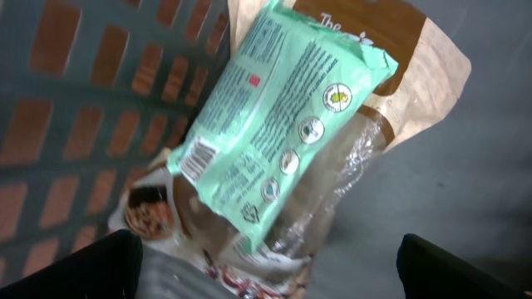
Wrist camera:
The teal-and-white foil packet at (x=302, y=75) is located 83 mm from the end effector's fingertips.
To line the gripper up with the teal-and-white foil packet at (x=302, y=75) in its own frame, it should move 18 mm to the right and 46 mm up.
